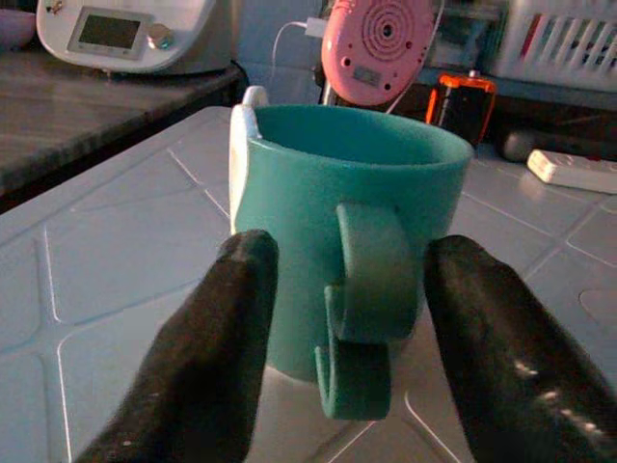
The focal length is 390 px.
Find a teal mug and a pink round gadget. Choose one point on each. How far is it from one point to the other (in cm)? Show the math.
Teal mug: pixel (352, 188), depth ≈ 10.6 cm
Pink round gadget: pixel (376, 39), depth ≈ 45.6 cm
Offset across the image ≈ 22.0 cm
Depth offset = 45.6 − 10.6 = 35.0 cm
Distance = √(offset across the image² + depth offset²) = √(22.0² + 35.0²) = 41.3 cm
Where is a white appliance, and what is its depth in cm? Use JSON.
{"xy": [117, 36], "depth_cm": 60.4}
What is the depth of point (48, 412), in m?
0.13
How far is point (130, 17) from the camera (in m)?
0.61
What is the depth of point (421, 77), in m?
0.51
